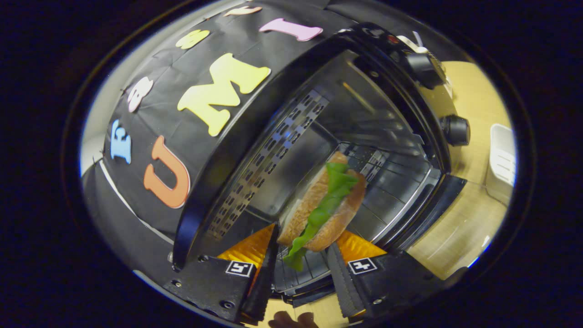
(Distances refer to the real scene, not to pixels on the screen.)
distance from the point at (247, 84) to the point at (224, 105):
12.1 cm
camera range to the point at (246, 95):
44.3 cm
range to the point at (224, 105):
44.6 cm
camera depth of the point at (175, 118):
42.8 cm
range to the point at (247, 84):
42.9 cm
